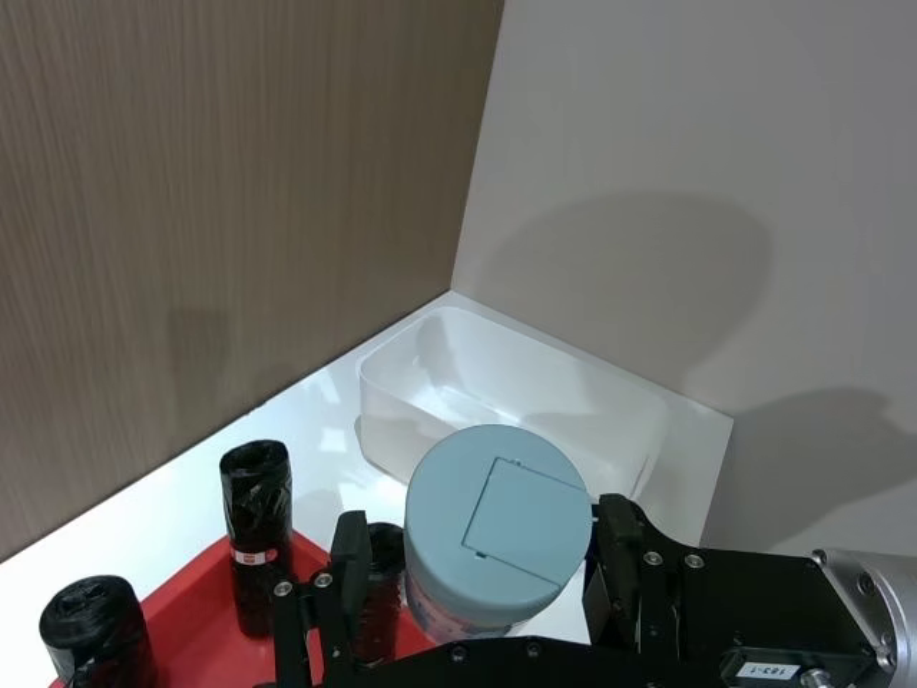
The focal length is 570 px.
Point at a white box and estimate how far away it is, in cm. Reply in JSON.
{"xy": [456, 371], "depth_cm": 74.0}
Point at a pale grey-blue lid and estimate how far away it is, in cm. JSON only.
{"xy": [497, 515], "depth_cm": 16.8}
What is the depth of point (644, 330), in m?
0.826
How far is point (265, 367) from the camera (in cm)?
65.5
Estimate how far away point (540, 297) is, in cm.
89.7
